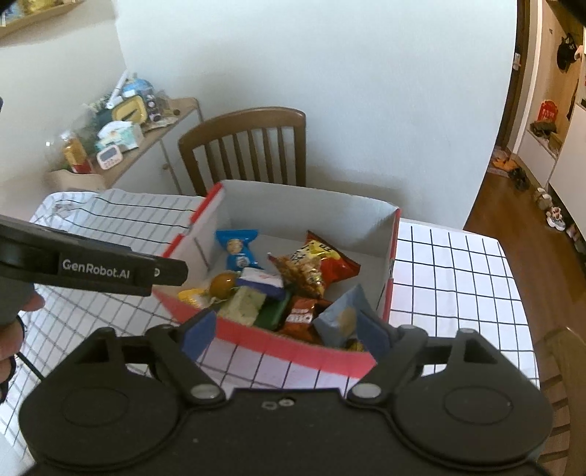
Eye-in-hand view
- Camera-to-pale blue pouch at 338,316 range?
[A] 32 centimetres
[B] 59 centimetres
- A
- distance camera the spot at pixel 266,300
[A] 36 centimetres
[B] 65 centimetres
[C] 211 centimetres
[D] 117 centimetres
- A
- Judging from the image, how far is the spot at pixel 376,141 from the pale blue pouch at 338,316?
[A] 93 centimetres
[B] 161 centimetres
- A
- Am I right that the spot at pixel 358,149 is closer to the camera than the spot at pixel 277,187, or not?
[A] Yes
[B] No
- B
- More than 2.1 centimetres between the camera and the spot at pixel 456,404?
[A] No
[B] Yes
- B
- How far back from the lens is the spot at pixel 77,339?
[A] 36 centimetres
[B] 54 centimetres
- A
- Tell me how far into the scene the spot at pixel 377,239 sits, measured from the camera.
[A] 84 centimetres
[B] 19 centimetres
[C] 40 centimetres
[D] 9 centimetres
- C
